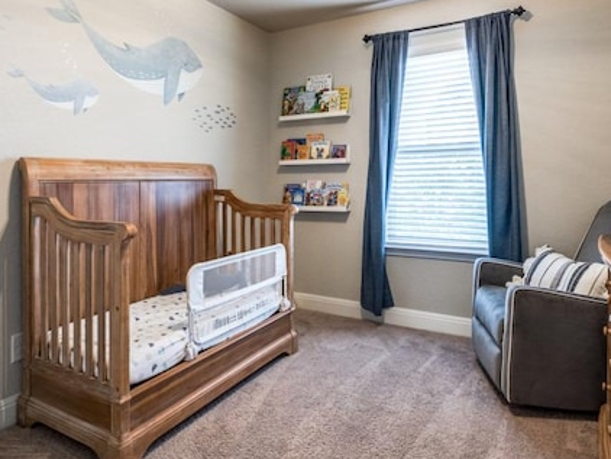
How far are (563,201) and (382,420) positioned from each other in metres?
1.76

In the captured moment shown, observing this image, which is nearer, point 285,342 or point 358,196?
point 285,342

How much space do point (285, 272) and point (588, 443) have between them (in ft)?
5.37

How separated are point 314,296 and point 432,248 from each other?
3.60ft

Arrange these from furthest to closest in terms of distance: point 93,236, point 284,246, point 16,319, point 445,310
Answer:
point 445,310
point 284,246
point 16,319
point 93,236

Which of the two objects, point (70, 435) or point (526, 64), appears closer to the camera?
point (70, 435)

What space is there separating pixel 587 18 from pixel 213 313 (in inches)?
110

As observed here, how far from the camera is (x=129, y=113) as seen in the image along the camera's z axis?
236 centimetres

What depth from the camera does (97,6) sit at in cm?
213

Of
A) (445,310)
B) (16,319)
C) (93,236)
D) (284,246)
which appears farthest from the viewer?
(445,310)

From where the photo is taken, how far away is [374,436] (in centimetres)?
183

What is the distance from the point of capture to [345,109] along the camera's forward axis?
3146 mm

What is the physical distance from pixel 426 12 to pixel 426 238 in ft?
5.53

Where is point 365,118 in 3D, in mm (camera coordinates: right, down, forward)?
(484, -907, 3120)

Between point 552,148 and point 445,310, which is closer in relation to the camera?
point 552,148

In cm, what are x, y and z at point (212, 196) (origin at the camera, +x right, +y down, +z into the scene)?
(-67, -25, 289)

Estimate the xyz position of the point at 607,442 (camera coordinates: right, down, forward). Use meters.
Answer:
(1.08, 0.75, 1.52)

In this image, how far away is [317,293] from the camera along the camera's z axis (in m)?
3.51

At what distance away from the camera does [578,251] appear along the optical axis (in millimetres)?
2406

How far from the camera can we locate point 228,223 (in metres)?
2.90

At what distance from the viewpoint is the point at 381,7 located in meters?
2.93

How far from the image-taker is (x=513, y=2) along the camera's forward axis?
2.50m

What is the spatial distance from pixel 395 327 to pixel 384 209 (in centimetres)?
89
